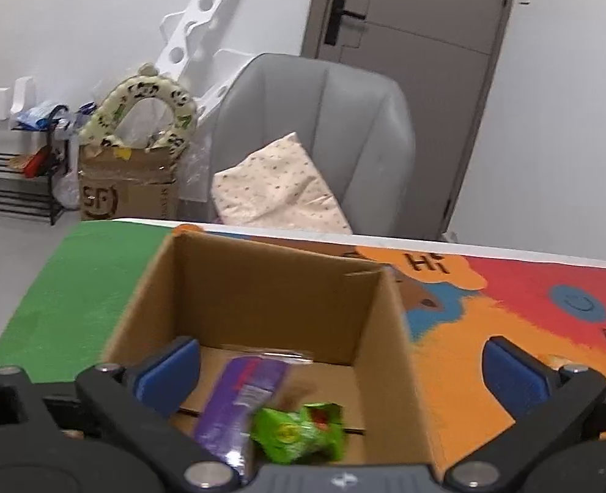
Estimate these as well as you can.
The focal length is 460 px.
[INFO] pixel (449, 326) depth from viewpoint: 44 centimeters
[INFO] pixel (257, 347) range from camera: 35 centimeters
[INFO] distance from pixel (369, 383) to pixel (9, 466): 27 centimeters
